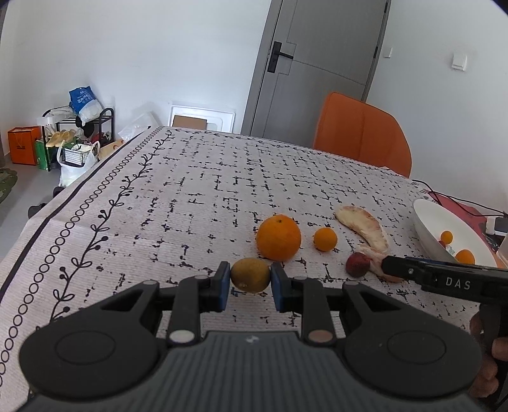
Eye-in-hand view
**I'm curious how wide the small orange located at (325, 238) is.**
The width across the small orange located at (325, 238) works out to 2.5 cm.

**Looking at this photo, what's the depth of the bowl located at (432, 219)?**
Looking through the camera, the bowl located at (432, 219) is about 33.6 cm away.

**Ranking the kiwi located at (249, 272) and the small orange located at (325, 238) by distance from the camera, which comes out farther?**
Looking at the kiwi located at (249, 272) and the small orange located at (325, 238), the one further back is the small orange.

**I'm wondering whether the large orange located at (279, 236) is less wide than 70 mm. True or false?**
true

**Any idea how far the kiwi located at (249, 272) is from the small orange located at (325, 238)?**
The small orange located at (325, 238) lies at a distance from the kiwi located at (249, 272) of about 12.7 cm.

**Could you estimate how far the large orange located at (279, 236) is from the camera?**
Looking through the camera, the large orange located at (279, 236) is about 20.2 cm away.

